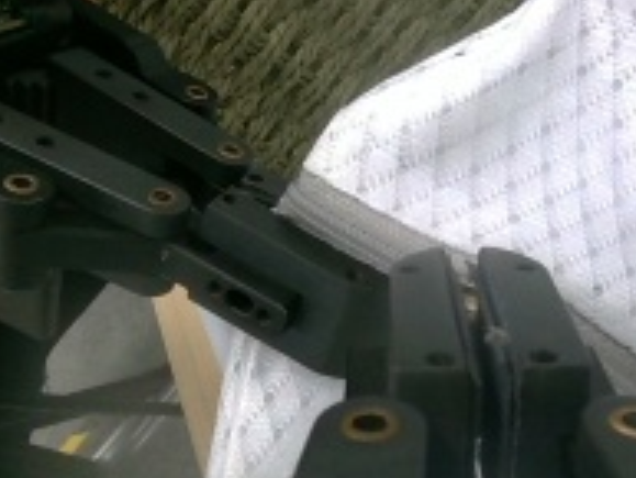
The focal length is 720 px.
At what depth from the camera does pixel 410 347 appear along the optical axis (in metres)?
0.079

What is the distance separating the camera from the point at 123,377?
1504 mm

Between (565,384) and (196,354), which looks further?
(196,354)

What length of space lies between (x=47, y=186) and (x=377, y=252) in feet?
0.205

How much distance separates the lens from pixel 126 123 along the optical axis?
0.552 feet

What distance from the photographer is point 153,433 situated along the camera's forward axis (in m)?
1.422

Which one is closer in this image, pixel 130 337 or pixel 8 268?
pixel 8 268

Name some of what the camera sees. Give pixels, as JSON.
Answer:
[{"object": "grey edge band", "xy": [364, 235]}]

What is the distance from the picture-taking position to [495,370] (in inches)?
3.14

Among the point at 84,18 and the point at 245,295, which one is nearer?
the point at 245,295

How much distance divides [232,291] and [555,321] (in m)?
0.077

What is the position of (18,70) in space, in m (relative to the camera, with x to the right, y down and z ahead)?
(-0.065, -0.037, 0.167)

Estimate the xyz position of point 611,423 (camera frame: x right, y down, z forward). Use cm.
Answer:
(2.8, 1.8, 6.5)

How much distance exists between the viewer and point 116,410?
1444 mm

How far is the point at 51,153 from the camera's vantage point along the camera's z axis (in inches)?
5.70

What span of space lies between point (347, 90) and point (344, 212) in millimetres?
128

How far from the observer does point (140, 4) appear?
228 mm
